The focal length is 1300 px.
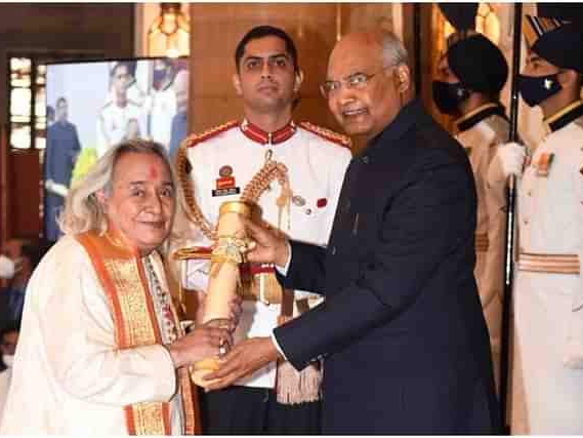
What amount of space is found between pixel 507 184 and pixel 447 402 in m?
3.12

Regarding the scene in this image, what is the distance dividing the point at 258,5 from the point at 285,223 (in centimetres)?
317

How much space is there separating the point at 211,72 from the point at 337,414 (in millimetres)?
4103

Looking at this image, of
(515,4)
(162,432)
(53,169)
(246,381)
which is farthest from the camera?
(53,169)

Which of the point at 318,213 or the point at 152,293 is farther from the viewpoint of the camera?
the point at 318,213

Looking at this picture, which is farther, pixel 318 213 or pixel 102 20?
pixel 102 20

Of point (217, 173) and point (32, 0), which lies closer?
point (217, 173)

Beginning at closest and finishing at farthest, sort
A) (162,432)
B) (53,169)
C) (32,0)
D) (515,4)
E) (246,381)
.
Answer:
(162,432)
(246,381)
(515,4)
(53,169)
(32,0)

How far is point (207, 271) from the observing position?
14.9 feet

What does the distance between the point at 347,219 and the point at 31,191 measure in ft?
28.7

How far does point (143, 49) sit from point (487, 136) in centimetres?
602

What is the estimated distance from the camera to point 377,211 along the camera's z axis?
3.62 metres

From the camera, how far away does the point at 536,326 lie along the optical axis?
6108mm

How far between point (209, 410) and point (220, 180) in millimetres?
837

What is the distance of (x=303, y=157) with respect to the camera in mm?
4742

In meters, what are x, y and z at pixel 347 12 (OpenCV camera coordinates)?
(0.38, -1.39, 8.81)

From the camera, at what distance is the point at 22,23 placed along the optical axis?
45.1ft

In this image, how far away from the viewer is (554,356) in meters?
5.99

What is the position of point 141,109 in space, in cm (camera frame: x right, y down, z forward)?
(-95, -69, 823)

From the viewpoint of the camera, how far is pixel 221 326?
3489mm

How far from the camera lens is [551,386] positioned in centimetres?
596

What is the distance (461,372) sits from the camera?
361cm

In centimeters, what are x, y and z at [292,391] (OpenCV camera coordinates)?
(0, 60, 454)
